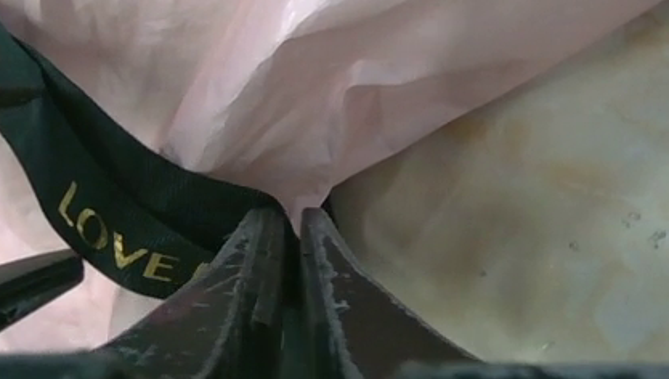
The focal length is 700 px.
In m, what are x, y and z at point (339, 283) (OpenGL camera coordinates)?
(0.001, -0.013, -0.101)

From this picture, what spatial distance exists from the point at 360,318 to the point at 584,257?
0.101 m

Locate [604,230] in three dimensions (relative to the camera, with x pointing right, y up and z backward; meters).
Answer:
(0.064, -0.009, -0.170)

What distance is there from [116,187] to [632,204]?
119 mm

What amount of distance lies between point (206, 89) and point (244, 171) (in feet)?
0.069

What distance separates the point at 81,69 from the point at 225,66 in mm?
67

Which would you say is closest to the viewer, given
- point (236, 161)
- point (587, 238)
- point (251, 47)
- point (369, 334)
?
point (369, 334)

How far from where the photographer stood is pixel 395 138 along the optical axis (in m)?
0.174

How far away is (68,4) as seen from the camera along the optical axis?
0.177m

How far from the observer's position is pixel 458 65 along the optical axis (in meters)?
0.144

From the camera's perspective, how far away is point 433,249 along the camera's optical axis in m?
0.199

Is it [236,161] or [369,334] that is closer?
[369,334]

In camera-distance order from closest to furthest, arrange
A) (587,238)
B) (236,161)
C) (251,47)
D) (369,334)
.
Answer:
(369,334), (251,47), (236,161), (587,238)

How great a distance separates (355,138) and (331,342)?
0.087 metres

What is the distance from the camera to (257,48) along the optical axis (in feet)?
0.423

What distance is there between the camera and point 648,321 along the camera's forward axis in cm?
16.4

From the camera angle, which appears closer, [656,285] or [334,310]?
[334,310]

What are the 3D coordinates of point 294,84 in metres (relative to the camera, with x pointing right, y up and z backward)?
(-0.008, 0.021, -0.137)

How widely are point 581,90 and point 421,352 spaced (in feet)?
0.382

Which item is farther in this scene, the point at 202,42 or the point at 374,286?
the point at 202,42

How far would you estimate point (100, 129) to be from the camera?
0.154m

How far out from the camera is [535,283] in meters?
0.181

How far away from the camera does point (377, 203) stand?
0.693ft
